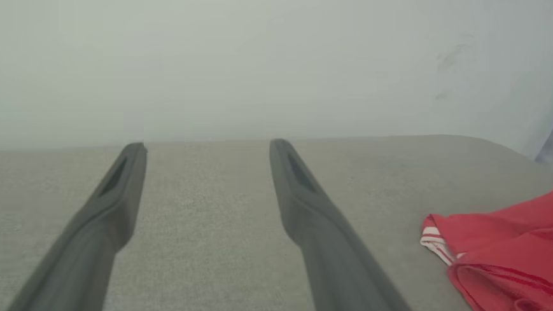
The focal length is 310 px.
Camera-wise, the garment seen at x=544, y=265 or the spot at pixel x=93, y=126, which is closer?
garment seen at x=544, y=265
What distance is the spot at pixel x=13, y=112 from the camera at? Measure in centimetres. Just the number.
49.8
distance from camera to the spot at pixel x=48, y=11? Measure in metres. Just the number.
0.440
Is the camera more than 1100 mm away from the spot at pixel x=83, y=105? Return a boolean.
false
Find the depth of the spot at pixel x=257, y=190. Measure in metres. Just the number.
0.374
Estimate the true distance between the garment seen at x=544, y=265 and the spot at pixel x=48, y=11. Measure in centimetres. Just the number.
68.7
